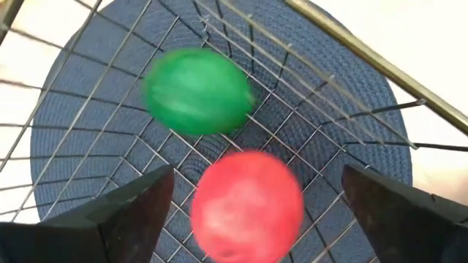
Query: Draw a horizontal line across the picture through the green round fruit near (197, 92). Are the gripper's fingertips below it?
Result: yes
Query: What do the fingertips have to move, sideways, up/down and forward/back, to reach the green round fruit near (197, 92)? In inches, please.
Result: left by 1.3, up by 1.1, forward by 1.8
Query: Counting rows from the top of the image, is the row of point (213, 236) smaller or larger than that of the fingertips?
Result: larger
